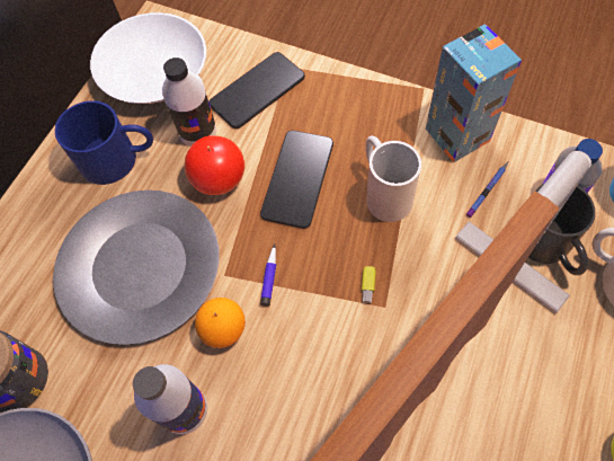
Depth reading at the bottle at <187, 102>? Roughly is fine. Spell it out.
Eighty-four centimetres

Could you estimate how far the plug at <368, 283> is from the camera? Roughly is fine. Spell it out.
Eighty-two centimetres

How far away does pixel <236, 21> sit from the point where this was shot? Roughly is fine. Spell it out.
One hundred eighty-two centimetres

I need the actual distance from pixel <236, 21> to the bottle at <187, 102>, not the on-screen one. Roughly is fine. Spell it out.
One hundred eight centimetres

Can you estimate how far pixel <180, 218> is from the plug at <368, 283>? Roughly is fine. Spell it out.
Twenty-seven centimetres

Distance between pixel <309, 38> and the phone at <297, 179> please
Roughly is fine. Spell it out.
One hundred one centimetres

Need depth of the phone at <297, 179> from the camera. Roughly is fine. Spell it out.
Ninety centimetres

